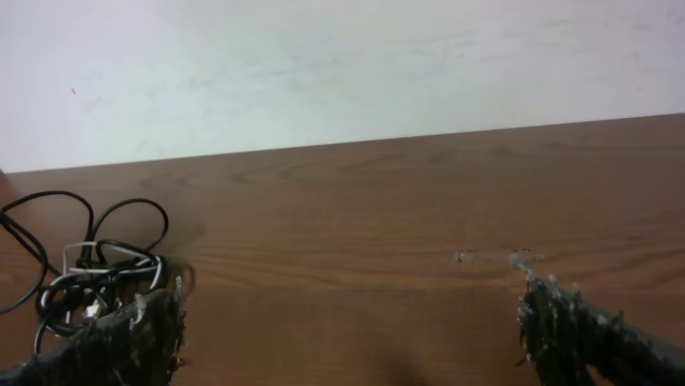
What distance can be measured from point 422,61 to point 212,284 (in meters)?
0.438

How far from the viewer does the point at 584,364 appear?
0.232 feet

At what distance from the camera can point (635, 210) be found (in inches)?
13.89

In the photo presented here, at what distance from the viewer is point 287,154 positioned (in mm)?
625

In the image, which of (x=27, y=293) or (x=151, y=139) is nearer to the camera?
(x=27, y=293)

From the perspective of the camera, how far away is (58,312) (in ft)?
1.117

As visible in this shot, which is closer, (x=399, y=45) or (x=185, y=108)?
(x=399, y=45)

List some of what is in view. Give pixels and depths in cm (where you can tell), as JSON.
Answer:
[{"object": "cables", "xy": [96, 272]}, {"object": "white wall", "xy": [343, 64], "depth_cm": 57.0}]

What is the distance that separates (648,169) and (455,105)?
26.4 centimetres

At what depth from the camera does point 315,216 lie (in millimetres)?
444

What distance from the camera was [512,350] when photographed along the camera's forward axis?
0.251 metres

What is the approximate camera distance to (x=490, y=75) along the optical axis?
1.753ft

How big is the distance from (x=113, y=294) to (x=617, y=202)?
543 mm

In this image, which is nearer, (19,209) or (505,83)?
(505,83)

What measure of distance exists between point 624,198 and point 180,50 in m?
0.686

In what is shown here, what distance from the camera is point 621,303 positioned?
0.267m

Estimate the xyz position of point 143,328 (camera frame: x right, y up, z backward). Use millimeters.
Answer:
(-43, -30, -76)

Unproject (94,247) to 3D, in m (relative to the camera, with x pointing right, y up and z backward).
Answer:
(-0.323, -0.073, -0.455)
